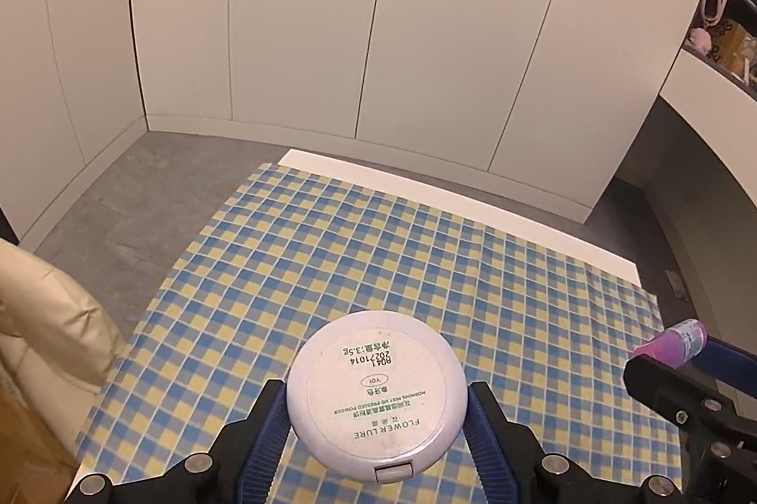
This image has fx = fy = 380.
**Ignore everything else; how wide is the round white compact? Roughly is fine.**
About 6 cm.

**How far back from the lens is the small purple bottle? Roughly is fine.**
About 13 cm.

